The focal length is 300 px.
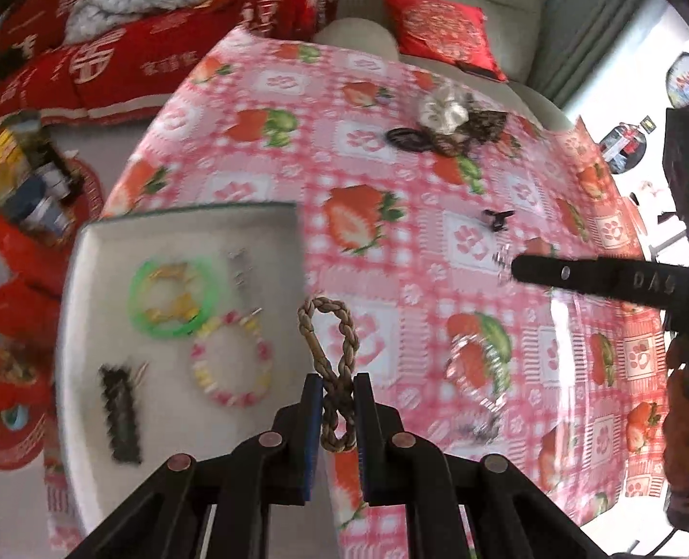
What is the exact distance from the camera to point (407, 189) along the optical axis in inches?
12.75

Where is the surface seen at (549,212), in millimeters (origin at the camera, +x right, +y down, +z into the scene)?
(325, -115, 386)

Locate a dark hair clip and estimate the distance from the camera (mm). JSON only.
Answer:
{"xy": [120, 418], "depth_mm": 159}

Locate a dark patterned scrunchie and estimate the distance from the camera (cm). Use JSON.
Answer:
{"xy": [484, 126], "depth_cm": 38.9}

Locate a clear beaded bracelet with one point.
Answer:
[475,377]

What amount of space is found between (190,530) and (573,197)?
2.177ft

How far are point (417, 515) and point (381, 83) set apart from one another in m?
0.536

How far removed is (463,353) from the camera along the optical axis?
259 mm

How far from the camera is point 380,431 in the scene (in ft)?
0.257

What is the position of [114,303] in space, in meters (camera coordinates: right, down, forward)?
(-0.202, 0.016, 0.204)

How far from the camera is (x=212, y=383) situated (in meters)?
0.198

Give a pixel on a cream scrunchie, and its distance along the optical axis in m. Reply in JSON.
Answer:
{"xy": [441, 109], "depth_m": 0.369}

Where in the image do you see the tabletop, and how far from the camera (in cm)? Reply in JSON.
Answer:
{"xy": [431, 179], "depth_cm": 34.2}

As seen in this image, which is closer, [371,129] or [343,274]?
[343,274]

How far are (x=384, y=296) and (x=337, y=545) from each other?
0.692 ft

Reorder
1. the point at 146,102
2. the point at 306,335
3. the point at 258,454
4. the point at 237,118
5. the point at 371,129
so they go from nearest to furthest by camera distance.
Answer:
the point at 258,454
the point at 306,335
the point at 237,118
the point at 371,129
the point at 146,102

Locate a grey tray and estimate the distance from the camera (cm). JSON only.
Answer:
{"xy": [93, 246], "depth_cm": 21.1}

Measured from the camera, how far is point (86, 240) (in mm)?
198

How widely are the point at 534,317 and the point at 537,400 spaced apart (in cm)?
9.7

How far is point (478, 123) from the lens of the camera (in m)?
0.390

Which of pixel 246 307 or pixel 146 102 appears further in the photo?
pixel 146 102

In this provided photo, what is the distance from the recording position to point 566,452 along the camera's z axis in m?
0.238

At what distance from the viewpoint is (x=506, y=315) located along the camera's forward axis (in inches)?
11.32
